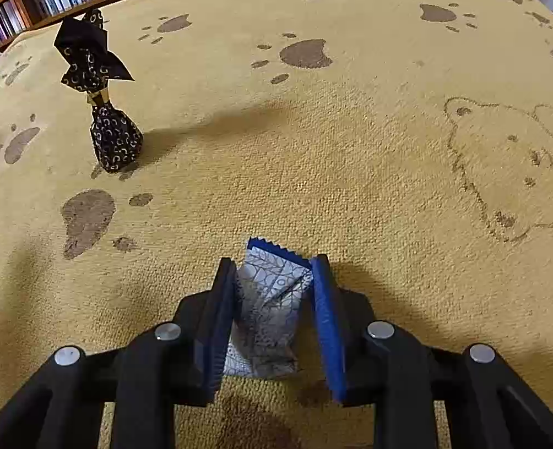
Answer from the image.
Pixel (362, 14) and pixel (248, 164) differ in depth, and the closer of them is pixel (248, 164).
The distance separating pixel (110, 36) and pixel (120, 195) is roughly 10.2 inches.
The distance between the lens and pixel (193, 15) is 11.6 inches.
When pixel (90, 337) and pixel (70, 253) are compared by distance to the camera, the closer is pixel (90, 337).
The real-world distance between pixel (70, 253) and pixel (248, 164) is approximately 4.1 inches.
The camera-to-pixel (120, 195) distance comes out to 6.7 inches.
